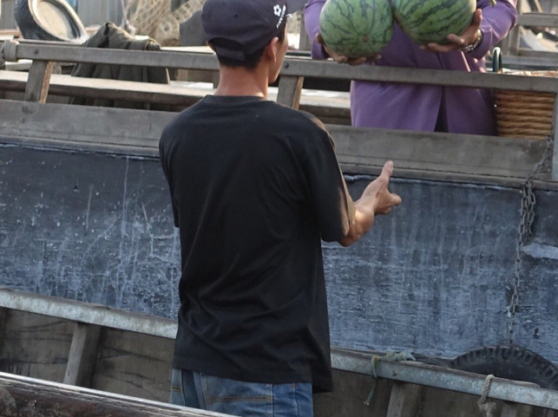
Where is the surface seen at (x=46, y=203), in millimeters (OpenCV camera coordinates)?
(-917, -21, 4557)

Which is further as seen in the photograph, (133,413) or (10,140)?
(10,140)

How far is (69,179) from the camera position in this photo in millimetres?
4494

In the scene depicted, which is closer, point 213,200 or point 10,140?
point 213,200

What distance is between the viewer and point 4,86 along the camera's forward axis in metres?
5.07

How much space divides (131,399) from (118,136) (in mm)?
1843

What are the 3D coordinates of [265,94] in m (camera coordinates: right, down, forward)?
(-0.03, -0.26, 2.63)

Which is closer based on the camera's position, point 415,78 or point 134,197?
point 415,78

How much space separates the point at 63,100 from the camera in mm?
5521

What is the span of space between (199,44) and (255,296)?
570 centimetres

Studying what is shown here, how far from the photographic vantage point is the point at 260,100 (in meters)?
2.52

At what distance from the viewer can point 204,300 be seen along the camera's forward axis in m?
2.64

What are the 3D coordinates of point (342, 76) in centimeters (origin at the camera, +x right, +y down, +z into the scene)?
(21, -44, 383)

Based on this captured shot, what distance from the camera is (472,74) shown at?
12.1 feet

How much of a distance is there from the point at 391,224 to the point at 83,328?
1124mm

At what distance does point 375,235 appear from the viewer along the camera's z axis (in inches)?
161

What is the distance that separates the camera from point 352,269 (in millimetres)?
4122

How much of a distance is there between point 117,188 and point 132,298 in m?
0.43

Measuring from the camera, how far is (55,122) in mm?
4508

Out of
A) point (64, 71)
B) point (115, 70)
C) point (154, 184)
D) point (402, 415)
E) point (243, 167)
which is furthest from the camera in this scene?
point (64, 71)

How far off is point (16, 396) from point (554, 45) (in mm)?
10238

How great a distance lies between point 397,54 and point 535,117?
0.51 meters

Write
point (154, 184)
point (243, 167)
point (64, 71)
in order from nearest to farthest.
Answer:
point (243, 167) → point (154, 184) → point (64, 71)
